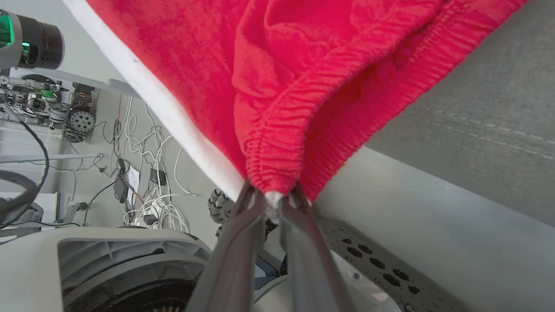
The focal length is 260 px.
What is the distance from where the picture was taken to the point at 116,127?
1.64m

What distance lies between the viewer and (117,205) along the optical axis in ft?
4.89

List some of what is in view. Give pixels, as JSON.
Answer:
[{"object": "puckered elastic waistband", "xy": [324, 109]}]

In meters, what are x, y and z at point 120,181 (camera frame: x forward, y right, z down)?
(1.494, -0.918, 0.153)

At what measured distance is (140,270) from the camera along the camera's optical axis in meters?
0.22

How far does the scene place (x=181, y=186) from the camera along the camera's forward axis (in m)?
1.02

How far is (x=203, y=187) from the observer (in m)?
0.92

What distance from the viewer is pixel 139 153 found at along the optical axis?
4.357 ft

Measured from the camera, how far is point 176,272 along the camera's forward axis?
0.794ft

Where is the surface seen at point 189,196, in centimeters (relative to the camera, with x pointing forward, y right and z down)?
(97.2, -32.7, 15.3)

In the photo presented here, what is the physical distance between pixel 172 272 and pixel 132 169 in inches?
52.21

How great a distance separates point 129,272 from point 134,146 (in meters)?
1.36

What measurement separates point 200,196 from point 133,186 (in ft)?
2.09

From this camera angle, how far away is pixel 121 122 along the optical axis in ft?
5.21
